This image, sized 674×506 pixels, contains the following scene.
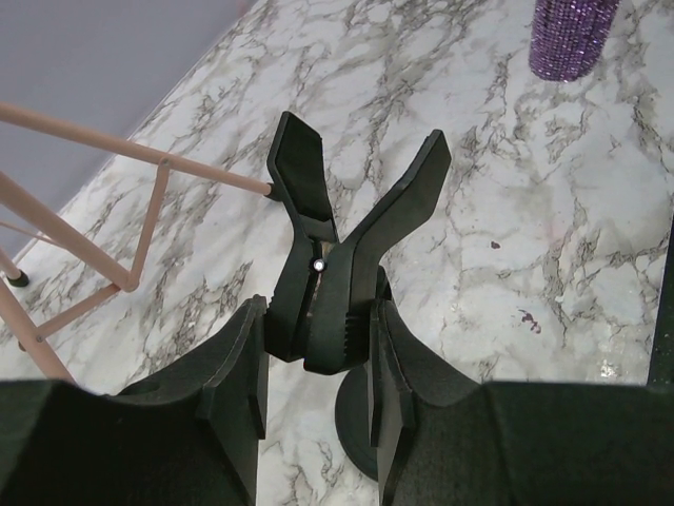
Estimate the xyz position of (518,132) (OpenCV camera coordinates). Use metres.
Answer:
(0.205, -0.145, 0.472)

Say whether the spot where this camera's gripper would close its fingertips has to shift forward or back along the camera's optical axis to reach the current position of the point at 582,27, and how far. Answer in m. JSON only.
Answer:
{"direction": "forward", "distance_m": 0.056}

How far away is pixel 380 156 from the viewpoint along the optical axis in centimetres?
50.0

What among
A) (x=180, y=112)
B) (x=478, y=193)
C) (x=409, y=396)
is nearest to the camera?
(x=409, y=396)

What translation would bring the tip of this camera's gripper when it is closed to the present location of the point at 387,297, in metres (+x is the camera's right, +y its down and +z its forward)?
(0.024, -0.004, 0.004)

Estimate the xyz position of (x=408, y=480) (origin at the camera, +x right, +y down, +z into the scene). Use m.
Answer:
(0.011, 0.037, 0.069)

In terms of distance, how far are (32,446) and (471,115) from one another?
21.22 inches

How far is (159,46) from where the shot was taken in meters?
0.662

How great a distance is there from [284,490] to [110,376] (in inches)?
8.81

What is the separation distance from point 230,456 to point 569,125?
50.8cm

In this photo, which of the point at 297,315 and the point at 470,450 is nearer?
the point at 470,450

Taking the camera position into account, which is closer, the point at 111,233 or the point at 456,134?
the point at 456,134

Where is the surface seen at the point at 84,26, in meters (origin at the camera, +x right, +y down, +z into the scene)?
(-0.351, -0.317, 0.559)

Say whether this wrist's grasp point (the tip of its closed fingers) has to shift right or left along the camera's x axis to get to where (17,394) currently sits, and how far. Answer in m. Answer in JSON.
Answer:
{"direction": "left", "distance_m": 0.020}

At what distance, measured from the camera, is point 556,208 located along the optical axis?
410mm

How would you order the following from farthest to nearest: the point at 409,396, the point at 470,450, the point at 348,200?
the point at 348,200 > the point at 409,396 > the point at 470,450

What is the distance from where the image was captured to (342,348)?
11.7cm

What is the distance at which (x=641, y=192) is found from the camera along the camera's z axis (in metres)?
0.398

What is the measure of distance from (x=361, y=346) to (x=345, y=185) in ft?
1.248

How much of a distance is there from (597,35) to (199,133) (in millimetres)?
529

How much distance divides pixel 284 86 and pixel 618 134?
0.443 meters

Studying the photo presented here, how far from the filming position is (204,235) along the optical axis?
1.630ft

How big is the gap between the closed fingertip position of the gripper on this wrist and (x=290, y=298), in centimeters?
3.0

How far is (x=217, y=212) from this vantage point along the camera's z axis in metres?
0.513

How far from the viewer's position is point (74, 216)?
1.883ft

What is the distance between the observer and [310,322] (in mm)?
121

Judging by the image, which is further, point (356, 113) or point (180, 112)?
point (180, 112)
